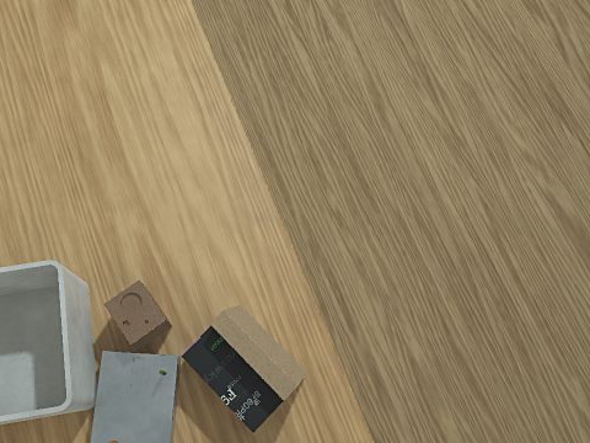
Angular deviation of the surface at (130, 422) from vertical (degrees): 90
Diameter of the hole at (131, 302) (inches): 1.0
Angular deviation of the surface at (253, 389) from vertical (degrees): 90
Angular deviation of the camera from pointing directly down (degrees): 18
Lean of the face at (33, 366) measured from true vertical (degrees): 90
